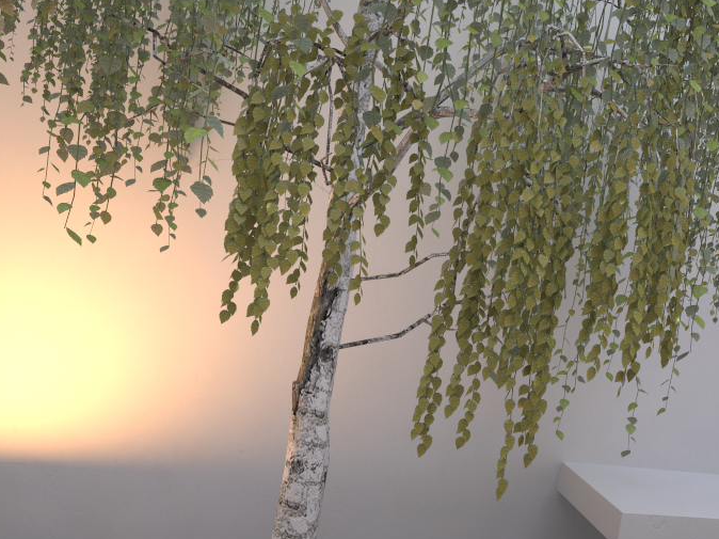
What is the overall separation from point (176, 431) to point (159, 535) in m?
0.32

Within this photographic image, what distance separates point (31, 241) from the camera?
3.00 metres

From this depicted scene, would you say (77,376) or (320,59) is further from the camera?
(77,376)

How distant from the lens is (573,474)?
115 inches

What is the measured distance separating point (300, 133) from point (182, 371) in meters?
1.57

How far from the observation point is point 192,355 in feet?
9.91

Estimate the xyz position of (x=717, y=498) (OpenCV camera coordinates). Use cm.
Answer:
(110, 73, 266)

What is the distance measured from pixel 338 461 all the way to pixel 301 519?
1.98 feet

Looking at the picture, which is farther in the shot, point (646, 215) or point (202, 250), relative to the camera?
point (202, 250)

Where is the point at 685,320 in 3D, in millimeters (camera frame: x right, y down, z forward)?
(1117, 168, 3080)

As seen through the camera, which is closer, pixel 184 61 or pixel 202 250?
pixel 184 61

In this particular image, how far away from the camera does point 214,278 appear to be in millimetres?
3019

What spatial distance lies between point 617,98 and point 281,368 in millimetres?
1406

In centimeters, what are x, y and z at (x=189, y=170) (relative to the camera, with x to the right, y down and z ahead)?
(-42, -25, 271)

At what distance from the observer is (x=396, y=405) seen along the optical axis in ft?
9.99

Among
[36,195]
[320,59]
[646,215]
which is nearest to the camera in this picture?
[646,215]

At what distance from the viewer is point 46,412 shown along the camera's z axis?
301cm

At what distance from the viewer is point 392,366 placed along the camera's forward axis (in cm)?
304

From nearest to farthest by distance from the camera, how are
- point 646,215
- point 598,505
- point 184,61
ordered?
1. point 646,215
2. point 184,61
3. point 598,505

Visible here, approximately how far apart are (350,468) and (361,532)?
218 millimetres

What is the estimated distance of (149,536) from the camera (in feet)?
9.91

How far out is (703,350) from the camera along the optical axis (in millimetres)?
3085

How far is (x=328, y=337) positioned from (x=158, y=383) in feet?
2.44
